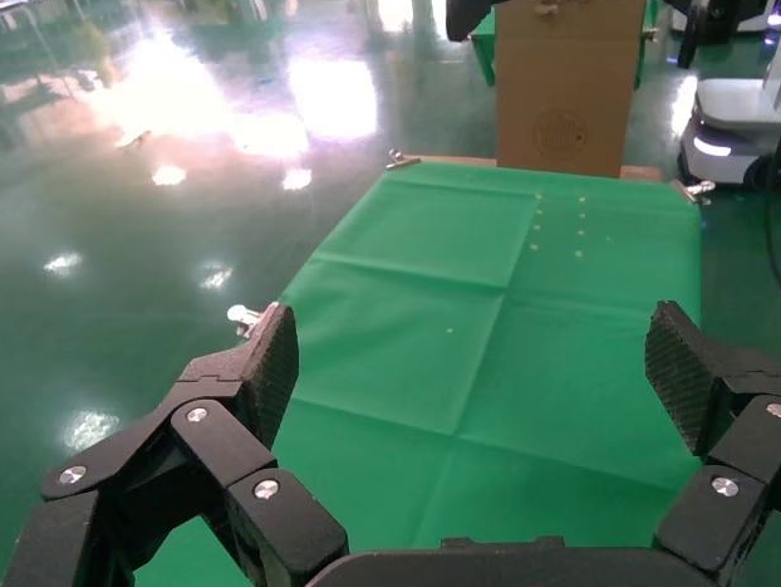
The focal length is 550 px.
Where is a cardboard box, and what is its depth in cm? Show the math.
Position in the image: (565, 52)
Endpoints: (497, 76), (632, 86)
Span in the image = sqrt((632 - 497)^2 + (86 - 76)^2) = 135 px
True span: about 36.5 cm
Distance from the camera = focal length * true span / span in the image = 550 * 36.5 / 135 = 148.7 cm
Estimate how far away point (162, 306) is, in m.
1.787
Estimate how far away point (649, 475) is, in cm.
57.5
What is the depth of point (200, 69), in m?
3.330
